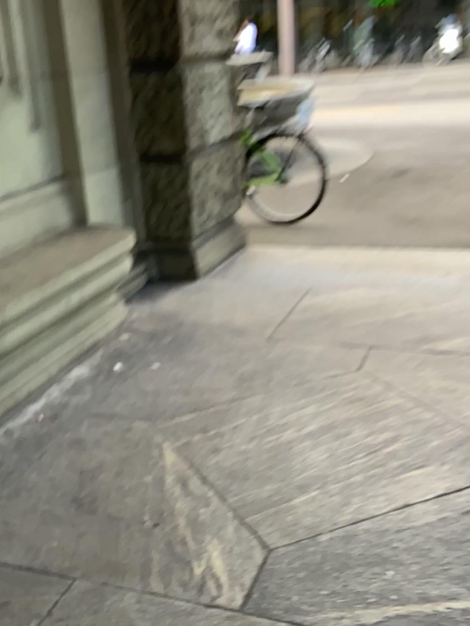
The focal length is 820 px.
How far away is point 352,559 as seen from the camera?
7.44ft

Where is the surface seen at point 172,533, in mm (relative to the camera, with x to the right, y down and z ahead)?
(-188, 662, 2416)

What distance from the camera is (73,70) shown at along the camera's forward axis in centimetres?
428

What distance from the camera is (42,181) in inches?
162

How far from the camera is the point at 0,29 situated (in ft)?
12.3

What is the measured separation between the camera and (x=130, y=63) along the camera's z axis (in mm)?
4683

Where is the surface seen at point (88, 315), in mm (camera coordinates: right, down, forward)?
(-686, 12, 3807)

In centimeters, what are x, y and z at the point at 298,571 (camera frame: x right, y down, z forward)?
(18, 71, 223)

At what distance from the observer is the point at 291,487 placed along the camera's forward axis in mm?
2640

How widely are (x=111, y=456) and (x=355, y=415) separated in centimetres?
94

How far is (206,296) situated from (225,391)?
1281mm

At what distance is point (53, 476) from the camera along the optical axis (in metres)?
2.76

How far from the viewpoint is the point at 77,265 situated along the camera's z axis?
3.63 meters

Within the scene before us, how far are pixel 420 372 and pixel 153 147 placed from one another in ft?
7.30

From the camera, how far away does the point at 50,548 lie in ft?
7.72

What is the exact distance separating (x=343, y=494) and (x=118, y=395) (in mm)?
1160
